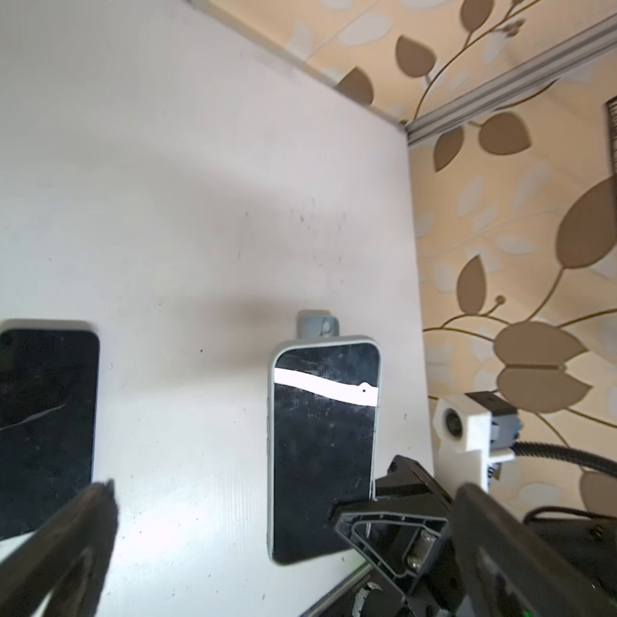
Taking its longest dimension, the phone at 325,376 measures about 15.6 centimeters.
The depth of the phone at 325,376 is 22.6 centimeters.
